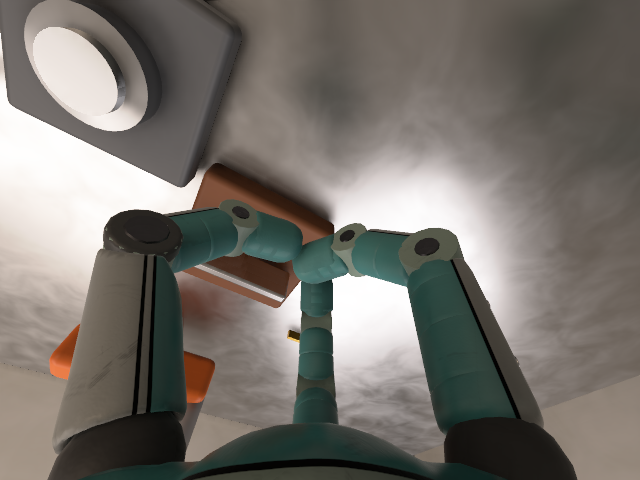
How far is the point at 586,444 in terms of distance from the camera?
2.008 m

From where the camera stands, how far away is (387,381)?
47.5 centimetres

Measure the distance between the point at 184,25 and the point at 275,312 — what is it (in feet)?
1.019

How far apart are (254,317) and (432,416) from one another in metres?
0.455

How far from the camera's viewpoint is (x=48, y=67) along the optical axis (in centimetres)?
15.4

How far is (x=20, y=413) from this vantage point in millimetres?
2098

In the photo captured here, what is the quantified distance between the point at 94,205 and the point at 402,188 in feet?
1.020

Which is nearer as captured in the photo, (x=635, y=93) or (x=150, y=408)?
(x=150, y=408)

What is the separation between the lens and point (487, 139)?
0.731 ft

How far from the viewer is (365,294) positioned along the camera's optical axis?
34.1 cm

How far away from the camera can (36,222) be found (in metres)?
0.291

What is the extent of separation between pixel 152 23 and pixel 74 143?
145 mm

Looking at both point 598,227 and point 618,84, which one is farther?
point 598,227

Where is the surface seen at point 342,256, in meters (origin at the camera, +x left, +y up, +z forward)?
(-0.009, -0.006, 0.104)

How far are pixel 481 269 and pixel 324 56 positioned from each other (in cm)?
27.4

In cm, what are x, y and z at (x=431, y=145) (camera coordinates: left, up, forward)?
(-9.5, 8.0, 22.7)

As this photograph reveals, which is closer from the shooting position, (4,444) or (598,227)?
(598,227)

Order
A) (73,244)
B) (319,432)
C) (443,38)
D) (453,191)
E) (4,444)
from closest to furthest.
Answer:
(319,432)
(443,38)
(453,191)
(73,244)
(4,444)

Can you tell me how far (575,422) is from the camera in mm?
2109

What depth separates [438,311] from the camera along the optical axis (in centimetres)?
6.3

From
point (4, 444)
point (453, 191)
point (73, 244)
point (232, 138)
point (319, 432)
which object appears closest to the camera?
point (319, 432)

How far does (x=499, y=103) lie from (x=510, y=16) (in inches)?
2.10

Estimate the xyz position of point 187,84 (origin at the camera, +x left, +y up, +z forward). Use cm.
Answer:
(9.0, 10.6, 18.1)
